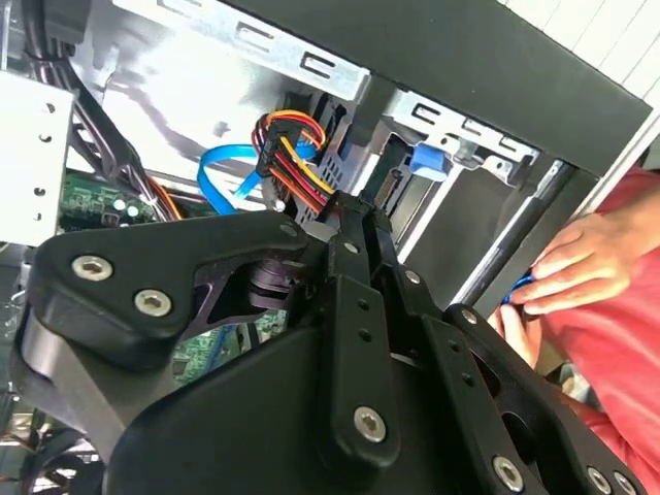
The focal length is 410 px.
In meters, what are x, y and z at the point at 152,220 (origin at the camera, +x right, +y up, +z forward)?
(-0.135, 0.020, 0.313)

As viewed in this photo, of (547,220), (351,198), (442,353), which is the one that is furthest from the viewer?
(547,220)

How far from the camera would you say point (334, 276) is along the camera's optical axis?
0.323 feet

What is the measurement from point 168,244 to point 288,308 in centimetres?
4.0

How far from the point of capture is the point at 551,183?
196mm

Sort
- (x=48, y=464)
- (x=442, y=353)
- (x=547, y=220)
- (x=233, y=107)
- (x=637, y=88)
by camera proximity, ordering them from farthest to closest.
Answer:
(x=637, y=88) > (x=48, y=464) > (x=233, y=107) > (x=547, y=220) > (x=442, y=353)

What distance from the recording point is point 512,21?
14.1 centimetres

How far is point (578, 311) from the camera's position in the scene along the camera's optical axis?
693mm

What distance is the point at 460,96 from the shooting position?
0.498ft

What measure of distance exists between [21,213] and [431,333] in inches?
5.64

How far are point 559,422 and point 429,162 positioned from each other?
121 millimetres

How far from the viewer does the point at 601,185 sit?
46.6 centimetres

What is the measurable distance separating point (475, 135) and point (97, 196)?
259mm

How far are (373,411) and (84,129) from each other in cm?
18.4

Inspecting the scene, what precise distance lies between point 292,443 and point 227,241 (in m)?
0.048

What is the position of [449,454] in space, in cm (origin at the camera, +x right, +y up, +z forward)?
(2.1, -3.7, 7.2)

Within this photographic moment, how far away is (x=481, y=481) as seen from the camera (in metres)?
0.062

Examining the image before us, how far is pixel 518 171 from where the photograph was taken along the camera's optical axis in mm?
193

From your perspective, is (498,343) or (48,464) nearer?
(498,343)

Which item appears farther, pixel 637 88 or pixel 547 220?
pixel 637 88

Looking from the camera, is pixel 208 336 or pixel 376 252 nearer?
pixel 376 252

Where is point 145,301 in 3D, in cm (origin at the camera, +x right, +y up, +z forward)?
(-3.1, -0.9, 6.9)

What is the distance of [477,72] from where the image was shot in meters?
0.148
